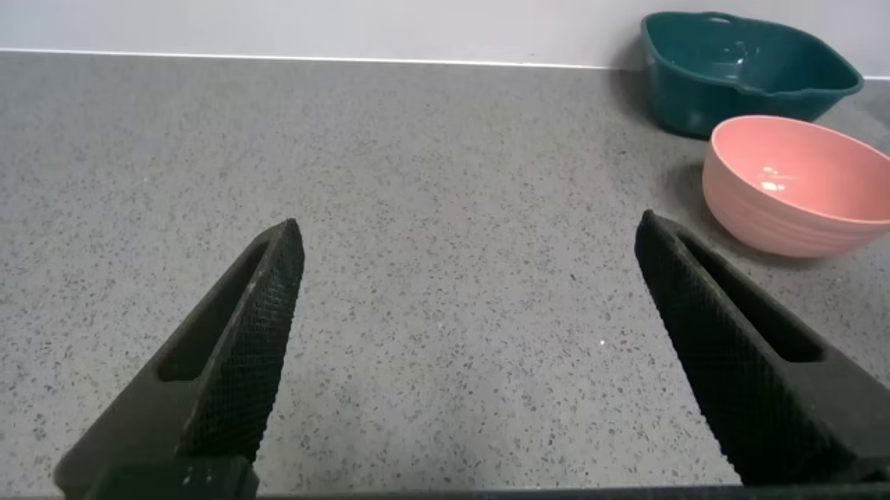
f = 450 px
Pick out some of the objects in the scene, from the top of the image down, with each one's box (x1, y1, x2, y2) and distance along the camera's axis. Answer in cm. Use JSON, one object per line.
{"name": "dark green bowl", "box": [641, 12, 864, 136], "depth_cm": 60.2}
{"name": "pink bowl", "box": [702, 115, 890, 257], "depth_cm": 41.1}

